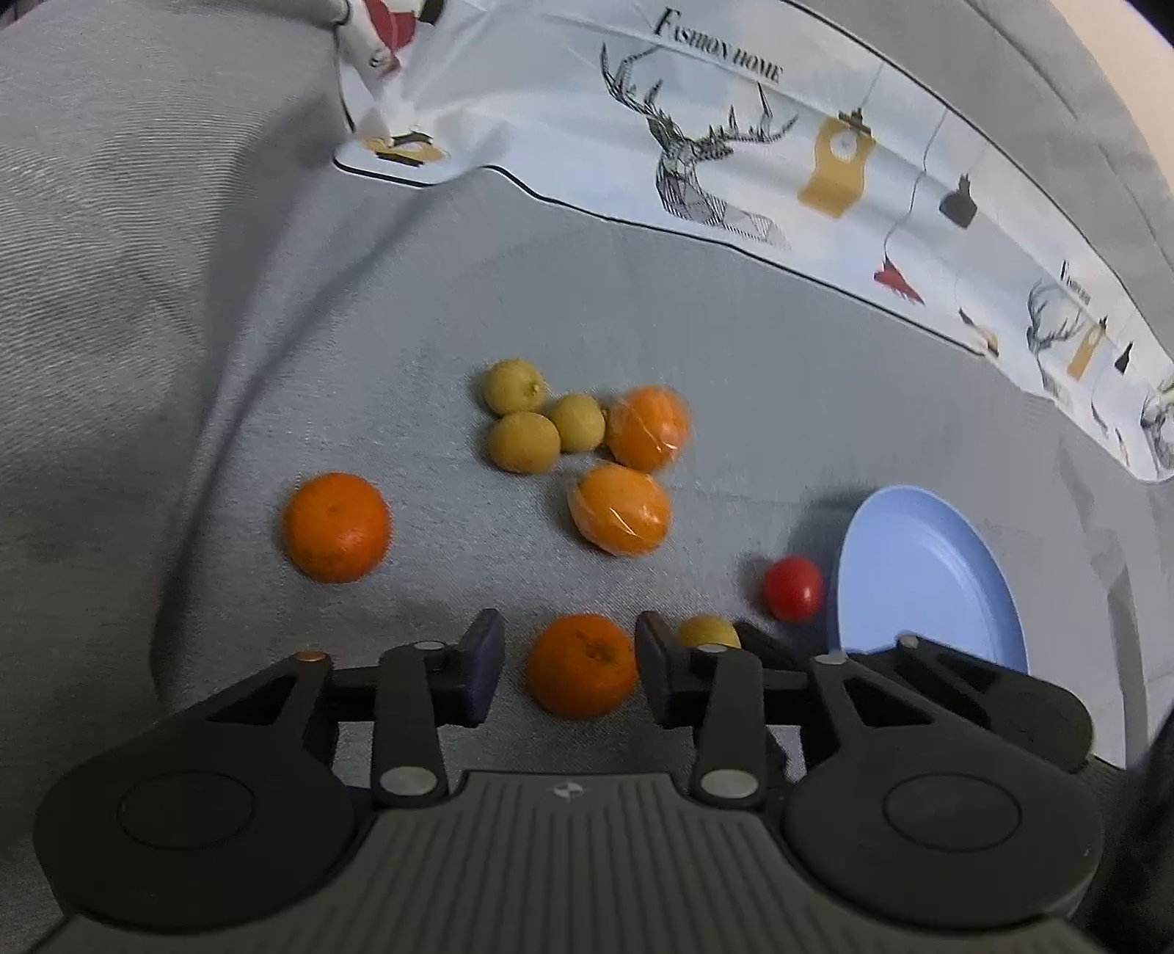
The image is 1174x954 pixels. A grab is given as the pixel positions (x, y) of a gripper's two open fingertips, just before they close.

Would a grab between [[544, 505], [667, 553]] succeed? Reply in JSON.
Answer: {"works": true}

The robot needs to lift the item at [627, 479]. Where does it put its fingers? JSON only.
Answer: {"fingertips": [[536, 503], [678, 540]]}

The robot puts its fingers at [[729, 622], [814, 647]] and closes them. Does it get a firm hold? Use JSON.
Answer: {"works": false, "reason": "slips"}

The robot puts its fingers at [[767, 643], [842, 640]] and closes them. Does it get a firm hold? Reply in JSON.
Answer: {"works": false, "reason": "slips"}

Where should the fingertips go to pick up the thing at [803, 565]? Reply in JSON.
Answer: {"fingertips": [[754, 548], [795, 647]]}

